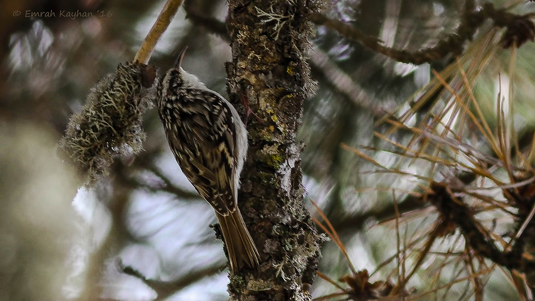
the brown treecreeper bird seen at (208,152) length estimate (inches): 5
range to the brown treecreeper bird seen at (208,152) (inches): 16
